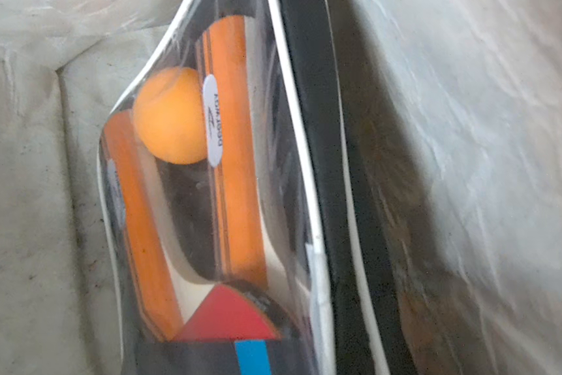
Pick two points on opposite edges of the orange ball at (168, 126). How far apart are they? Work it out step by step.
True size ≈ 3.1 cm
Edges: (163, 69), (172, 163)
Size in pixels = √((172 - 163)² + (163 - 69)²) = 94 px
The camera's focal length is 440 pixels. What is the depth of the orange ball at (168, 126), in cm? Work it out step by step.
Distance from the camera = focal length · true size / size in pixels = 440 · 3.1 / 94 = 14.5 cm
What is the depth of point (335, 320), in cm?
9.1
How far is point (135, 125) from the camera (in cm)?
16.4
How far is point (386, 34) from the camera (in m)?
0.104
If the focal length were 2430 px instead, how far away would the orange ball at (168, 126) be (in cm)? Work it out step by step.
Distance from the camera = focal length · true size / size in pixels = 2430 · 3.1 / 94 = 80.1 cm
